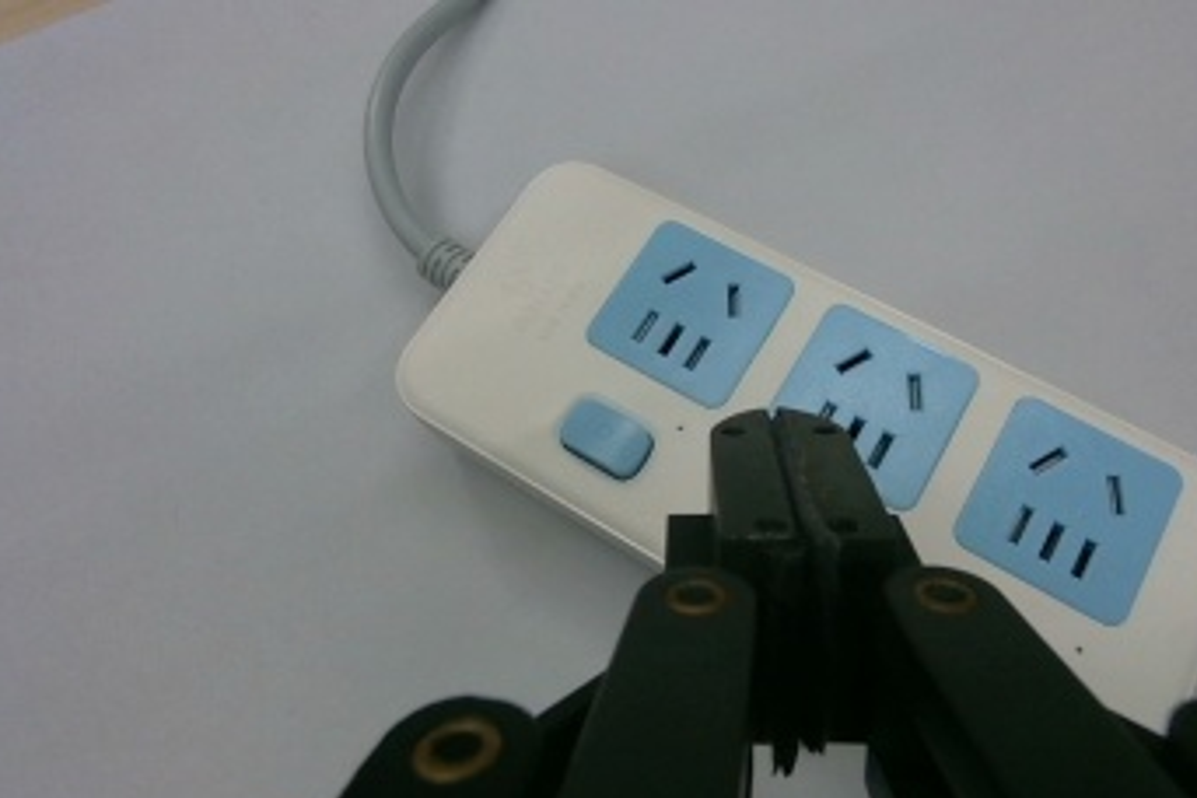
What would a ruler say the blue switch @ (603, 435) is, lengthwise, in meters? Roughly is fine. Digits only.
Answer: 0.02
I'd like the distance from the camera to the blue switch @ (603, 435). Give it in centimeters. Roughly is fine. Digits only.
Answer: 15
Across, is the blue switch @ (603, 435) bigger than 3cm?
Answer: No.
